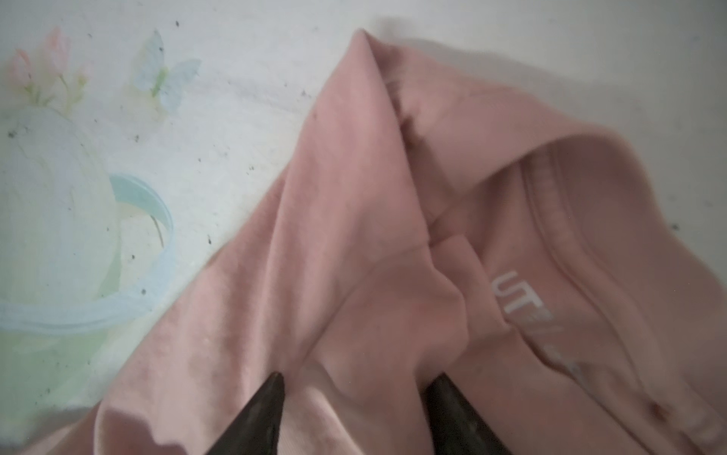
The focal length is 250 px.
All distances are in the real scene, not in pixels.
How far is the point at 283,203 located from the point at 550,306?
0.330 feet

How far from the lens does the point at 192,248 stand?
0.420 feet

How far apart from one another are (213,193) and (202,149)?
0.071 feet

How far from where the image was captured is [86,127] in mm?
149

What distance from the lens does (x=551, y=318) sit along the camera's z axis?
0.271 feet

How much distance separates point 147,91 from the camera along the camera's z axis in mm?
136

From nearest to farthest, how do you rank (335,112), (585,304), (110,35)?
(585,304)
(335,112)
(110,35)

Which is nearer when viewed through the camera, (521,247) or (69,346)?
(521,247)

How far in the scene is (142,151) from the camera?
0.137 meters

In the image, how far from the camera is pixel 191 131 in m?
0.128

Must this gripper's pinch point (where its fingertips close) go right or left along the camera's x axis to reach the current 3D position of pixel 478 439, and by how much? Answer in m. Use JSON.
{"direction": "right", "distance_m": 0.031}

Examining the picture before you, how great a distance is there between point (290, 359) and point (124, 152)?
0.143m

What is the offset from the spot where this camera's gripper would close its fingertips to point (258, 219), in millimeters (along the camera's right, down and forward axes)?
(-43, -58, 20)

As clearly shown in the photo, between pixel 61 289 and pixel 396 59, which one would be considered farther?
pixel 61 289

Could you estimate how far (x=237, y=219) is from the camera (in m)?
0.121

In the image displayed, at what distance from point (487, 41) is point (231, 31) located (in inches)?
4.53

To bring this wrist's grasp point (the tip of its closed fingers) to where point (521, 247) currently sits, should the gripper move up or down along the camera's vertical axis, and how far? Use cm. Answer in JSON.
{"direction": "up", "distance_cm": 4.7}

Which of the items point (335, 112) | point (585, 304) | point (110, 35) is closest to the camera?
point (585, 304)

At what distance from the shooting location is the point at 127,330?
0.140 meters

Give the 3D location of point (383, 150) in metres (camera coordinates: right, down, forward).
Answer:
(0.010, -0.029, 0.092)

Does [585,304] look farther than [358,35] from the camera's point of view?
No

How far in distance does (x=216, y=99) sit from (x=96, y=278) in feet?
0.393

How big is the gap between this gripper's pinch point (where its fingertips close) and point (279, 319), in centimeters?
3.6

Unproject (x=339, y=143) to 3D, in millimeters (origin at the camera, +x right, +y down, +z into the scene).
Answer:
(-7, -34, 99)

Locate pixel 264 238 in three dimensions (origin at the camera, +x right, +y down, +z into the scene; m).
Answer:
(-0.042, 0.001, 0.115)

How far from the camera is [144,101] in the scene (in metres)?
0.137

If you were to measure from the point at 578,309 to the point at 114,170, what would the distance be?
0.224 metres
